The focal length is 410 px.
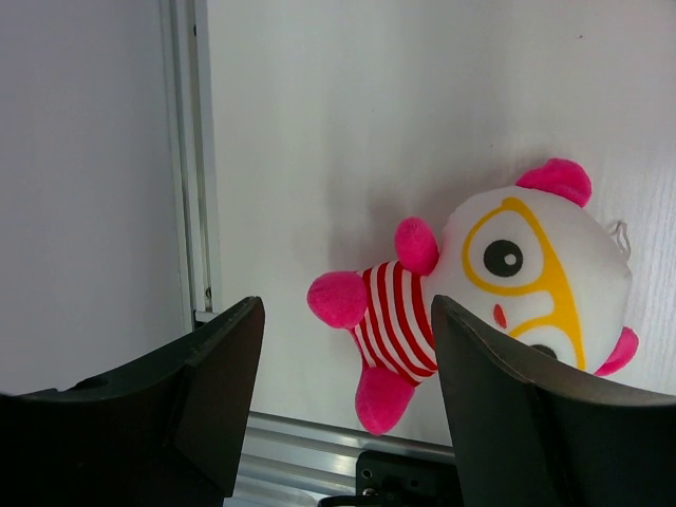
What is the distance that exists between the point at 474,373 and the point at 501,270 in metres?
0.130

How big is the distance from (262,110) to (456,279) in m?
0.203

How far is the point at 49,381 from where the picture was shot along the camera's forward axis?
30.5 cm

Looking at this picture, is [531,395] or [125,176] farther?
[125,176]

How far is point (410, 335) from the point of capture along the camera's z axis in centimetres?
24.7

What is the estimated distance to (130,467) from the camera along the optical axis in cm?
6.3

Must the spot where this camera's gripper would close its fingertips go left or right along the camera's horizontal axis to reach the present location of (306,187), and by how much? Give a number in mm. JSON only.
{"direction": "left", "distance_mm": 30}

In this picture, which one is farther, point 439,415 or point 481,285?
point 439,415

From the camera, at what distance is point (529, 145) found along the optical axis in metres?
0.274

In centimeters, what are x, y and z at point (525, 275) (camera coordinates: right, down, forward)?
(9.3, 1.1, 21.0)

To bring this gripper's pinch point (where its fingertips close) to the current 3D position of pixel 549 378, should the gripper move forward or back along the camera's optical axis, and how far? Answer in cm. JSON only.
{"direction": "back", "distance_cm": 7.5}

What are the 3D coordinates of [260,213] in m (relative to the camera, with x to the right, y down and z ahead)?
(-0.068, -0.033, 0.341)

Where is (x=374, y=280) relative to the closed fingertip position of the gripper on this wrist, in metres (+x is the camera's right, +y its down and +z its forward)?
(0.019, -0.002, 0.118)

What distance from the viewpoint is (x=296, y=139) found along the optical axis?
320 millimetres

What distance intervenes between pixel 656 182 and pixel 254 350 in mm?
269

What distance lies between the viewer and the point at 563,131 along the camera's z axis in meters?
0.267

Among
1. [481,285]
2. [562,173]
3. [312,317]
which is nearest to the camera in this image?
[481,285]

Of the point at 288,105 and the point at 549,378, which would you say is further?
the point at 288,105

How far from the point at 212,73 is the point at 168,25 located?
82 millimetres

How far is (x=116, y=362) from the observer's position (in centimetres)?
36.5

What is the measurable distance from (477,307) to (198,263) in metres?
0.271

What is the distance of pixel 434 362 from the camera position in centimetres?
24.9

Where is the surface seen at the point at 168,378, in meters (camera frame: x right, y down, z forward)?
(-0.032, 0.023, 0.076)

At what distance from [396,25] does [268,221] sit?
173 mm

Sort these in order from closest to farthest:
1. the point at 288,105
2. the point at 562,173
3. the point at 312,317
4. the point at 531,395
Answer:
the point at 531,395 < the point at 562,173 < the point at 288,105 < the point at 312,317

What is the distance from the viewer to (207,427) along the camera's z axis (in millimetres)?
93

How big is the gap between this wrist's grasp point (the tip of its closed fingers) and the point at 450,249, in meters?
0.115
